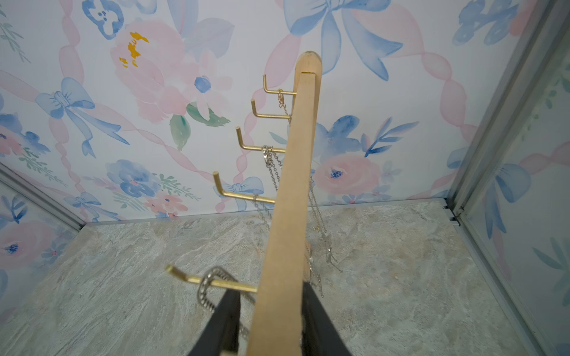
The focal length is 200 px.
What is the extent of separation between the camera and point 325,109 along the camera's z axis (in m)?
0.370

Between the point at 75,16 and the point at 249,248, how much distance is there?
51.1 centimetres

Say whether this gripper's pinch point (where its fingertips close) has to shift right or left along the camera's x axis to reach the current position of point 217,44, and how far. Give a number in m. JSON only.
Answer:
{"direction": "left", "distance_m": 0.090}

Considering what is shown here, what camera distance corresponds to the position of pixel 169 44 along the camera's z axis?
0.331 meters

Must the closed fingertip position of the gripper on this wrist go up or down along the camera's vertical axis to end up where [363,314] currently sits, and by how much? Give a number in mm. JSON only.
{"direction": "down", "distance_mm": 171}

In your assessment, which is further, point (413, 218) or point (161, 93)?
point (413, 218)

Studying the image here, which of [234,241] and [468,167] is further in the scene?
[234,241]

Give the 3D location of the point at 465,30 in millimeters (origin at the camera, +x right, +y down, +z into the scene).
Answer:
(262, -186, 269)

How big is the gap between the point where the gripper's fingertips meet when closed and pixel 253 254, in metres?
0.403

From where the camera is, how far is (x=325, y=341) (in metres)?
0.061

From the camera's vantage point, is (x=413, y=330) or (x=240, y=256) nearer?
(x=413, y=330)

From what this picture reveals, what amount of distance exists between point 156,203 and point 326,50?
60.8 centimetres

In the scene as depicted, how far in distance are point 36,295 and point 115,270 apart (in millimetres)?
250

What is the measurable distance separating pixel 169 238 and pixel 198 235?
0.310 ft

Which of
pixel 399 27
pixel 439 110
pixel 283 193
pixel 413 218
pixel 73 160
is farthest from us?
pixel 73 160

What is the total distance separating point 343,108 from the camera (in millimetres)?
364

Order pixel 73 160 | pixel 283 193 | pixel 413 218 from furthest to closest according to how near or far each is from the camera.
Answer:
pixel 73 160 → pixel 413 218 → pixel 283 193

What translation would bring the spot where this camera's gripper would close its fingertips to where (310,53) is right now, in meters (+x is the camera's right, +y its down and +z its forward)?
(0.034, -0.155, 0.085)

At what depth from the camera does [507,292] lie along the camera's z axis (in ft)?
1.086

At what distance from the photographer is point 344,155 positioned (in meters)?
0.429

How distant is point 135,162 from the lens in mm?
521

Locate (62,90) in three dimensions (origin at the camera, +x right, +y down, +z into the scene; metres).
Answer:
(-0.431, -0.168, 0.409)

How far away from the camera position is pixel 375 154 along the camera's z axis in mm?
415

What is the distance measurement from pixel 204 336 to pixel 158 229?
25.78 inches

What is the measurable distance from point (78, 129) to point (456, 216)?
87.4 cm

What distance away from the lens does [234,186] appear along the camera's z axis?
1.769 ft

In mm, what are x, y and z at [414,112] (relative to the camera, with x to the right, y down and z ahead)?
(250, -107, 350)
